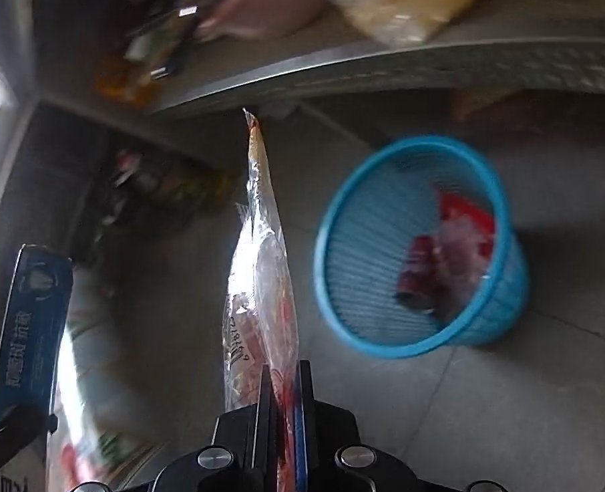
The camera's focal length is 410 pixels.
The spot at (77, 189) further away than the spot at (562, 124)?
Answer: Yes.
Give the depth of the spot at (368, 249) relative to the camera.
Answer: 52.0cm.
Check whether the distance from the camera to the spot at (405, 224) exceeds 87cm.
Answer: No.
What's the camera's distance to the spot at (196, 316)?
Answer: 110.6cm.
Is the spot at (457, 34) in front of the spot at (23, 95), as seen from the camera?
Answer: Yes.
Estimate the real-world distance between the spot at (23, 95) and the spot at (196, 316).
Answer: 78.3cm.
